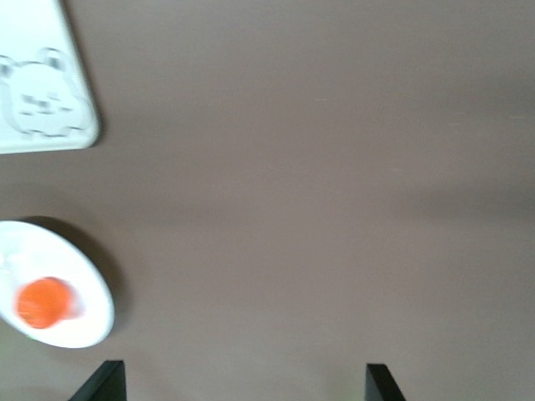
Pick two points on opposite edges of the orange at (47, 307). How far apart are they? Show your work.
Actual span ≈ 6.9 cm
Opposite edges: (35, 281), (55, 324)
Span in the image = √((55 − 35)² + (324 − 281)²) = 47 px
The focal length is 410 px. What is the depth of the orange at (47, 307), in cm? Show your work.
Depth = focal length × actual span / span in the image = 410 × 6.9 / 47 = 60.2 cm
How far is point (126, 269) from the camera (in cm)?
58.3
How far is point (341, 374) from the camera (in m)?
0.580
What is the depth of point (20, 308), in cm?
58.2
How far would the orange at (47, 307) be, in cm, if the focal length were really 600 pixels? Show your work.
Depth = focal length × actual span / span in the image = 600 × 6.9 / 47 = 88.1 cm
